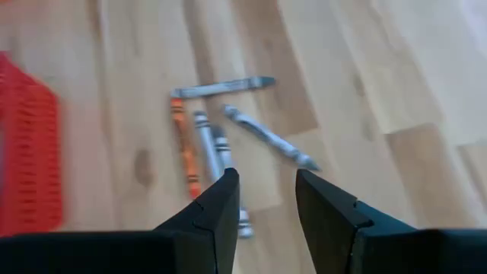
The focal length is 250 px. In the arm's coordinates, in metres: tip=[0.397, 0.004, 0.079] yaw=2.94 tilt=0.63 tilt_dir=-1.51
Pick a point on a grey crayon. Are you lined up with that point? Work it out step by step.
Grey crayon: pixel (246, 122)
Spot straight below the gripper: (283, 187)
Offset right in the image ≈ -0.029 m
Offset up in the image ≈ 0.053 m
Image right, in the arm's axes = (cos(yaw), sin(yaw)) = (cos(2.94), sin(2.94)) = (-0.980, 0.200)
Image up, in the arm's axes = (-sin(yaw), cos(yaw)) = (-0.200, -0.980)
Move = offset right · image right + offset up · image up = -0.029 · (-0.980, 0.200) + 0.053 · (-0.200, -0.980) = (0.018, -0.058) m
Goal = tip + move = (0.397, 0.004) + (0.018, -0.058) = (0.415, -0.054) m
Length of the move = √(0.018² + (-0.058)²) = 0.061 m
Lined up (within 0.02 m)? 0.061 ≥ 0.02, so no
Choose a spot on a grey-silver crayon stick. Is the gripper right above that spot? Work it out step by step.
Grey-silver crayon stick: pixel (246, 230)
Spot straight below the gripper: (283, 187)
Offset right in the image ≈ -0.029 m
Offset up in the image ≈ -0.032 m
Image right, in the arm's axes = (cos(yaw), sin(yaw)) = (cos(2.94), sin(2.94)) = (-0.980, 0.200)
Image up, in the arm's axes = (-sin(yaw), cos(yaw)) = (-0.200, -0.980)
Move = offset right · image right + offset up · image up = -0.029 · (-0.980, 0.200) + (-0.032) · (-0.200, -0.980) = (0.035, 0.026) m
Goal = tip + move = (0.397, 0.004) + (0.035, 0.026) = (0.432, 0.030) m
Length of the move = √(0.035² + 0.026²) = 0.044 m
Lined up (within 0.02 m)? 0.044 ≥ 0.02, so no
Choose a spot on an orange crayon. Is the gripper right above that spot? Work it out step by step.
Orange crayon: pixel (188, 154)
Spot straight below the gripper: (283, 187)
Offset right in the image ≈ -0.077 m
Offset up in the image ≈ 0.026 m
Image right, in the arm's axes = (cos(yaw), sin(yaw)) = (cos(2.94), sin(2.94)) = (-0.980, 0.200)
Image up, in the arm's axes = (-sin(yaw), cos(yaw)) = (-0.200, -0.980)
Move = offset right · image right + offset up · image up = -0.077 · (-0.980, 0.200) + 0.026 · (-0.200, -0.980) = (0.070, -0.041) m
Goal = tip + move = (0.397, 0.004) + (0.070, -0.041) = (0.467, -0.037) m
Length of the move = √(0.070² + (-0.041)²) = 0.081 m
Lined up (within 0.02 m)? 0.081 ≥ 0.02, so no
